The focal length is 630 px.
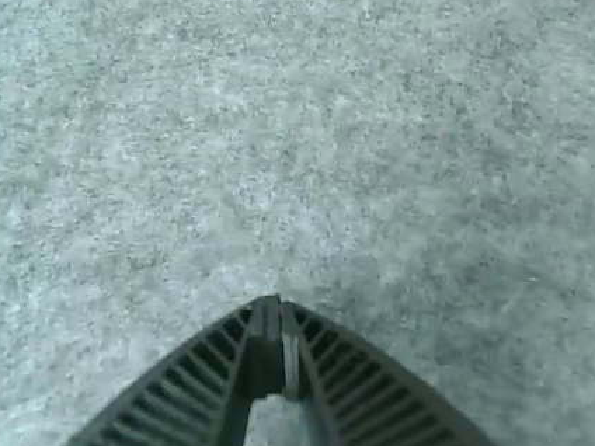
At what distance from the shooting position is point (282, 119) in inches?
7.71

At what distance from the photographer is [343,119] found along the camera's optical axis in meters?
0.196

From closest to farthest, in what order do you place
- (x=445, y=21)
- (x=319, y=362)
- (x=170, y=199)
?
(x=319, y=362), (x=170, y=199), (x=445, y=21)

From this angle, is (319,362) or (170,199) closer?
(319,362)

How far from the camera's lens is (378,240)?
181 mm

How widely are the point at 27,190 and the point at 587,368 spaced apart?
164 millimetres

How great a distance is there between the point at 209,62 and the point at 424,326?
10.6 cm

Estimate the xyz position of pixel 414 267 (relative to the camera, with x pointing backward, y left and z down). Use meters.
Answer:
(-0.179, -0.033, 0.013)

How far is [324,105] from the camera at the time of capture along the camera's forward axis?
0.650ft

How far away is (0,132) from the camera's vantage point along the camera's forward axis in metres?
0.193

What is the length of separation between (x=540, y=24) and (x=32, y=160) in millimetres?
169

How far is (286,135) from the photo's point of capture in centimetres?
19.4

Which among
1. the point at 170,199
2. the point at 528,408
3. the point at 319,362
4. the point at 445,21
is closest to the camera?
the point at 319,362

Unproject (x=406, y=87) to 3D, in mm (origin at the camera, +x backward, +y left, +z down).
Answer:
(-201, -35, -43)

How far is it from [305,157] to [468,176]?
0.050 meters

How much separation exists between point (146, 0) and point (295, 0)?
0.050 m

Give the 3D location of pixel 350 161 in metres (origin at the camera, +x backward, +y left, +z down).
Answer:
(-0.191, -0.016, -0.019)

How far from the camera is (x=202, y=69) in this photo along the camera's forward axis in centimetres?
20.2

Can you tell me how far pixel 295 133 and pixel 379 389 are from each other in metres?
0.108

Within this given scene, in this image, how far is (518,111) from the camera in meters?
0.198

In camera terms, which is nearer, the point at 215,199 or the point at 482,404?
the point at 482,404

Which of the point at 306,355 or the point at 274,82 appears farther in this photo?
the point at 274,82

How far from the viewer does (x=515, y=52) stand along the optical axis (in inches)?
8.14
